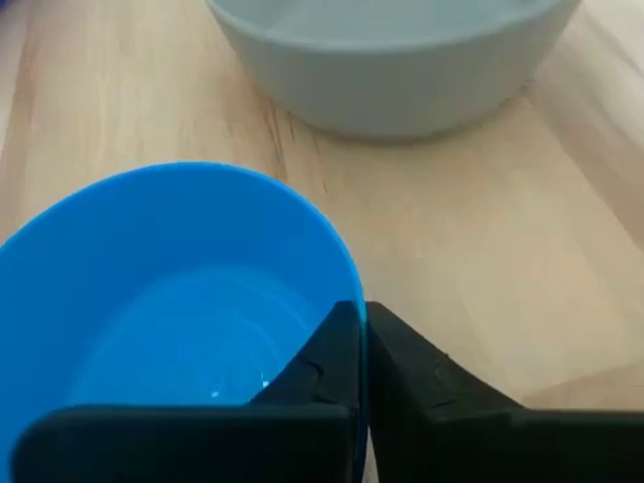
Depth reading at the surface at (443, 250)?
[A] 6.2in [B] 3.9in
[A] 6.2in

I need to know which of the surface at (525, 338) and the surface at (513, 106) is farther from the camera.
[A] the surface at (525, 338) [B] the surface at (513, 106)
[B] the surface at (513, 106)

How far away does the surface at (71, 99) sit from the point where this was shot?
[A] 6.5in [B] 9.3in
[B] 9.3in

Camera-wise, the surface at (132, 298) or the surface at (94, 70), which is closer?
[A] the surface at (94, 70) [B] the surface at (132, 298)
[B] the surface at (132, 298)

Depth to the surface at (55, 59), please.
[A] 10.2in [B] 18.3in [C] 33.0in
[A] 10.2in

